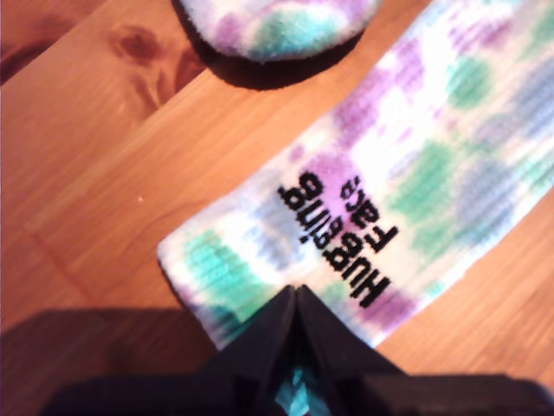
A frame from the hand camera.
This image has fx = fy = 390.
<question>If I'm looking through this camera, how far away is the spot at x=278, y=93?</question>
<answer>Maybe 5.0 inches.</answer>
<question>The spot at x=435, y=331 from the spot at x=278, y=93, distance?</question>
<answer>It's about 3.6 inches.</answer>
<question>What is the distance between the spot at x=74, y=317 and the spot at x=492, y=13, measured point to point?</question>
<answer>They're about 6.5 inches apart.</answer>
<question>Please determine how far apart the spot at x=414, y=61 and the spot at x=129, y=360 are.</question>
<answer>Around 5.1 inches, point to point.</answer>
<question>please estimate depth for the spot at x=74, y=317</question>
<answer>Roughly 4.8 inches.</answer>
<question>What's the range from the camera to the spot at x=435, y=331?</question>
<answer>It's 4.8 inches away.</answer>
<question>From where this photo was taken, how far away is the spot at x=414, y=61?</question>
<answer>I'd say 5.1 inches.</answer>
<question>The spot at x=32, y=338 — depth?</question>
<answer>Close to 4.7 inches.</answer>
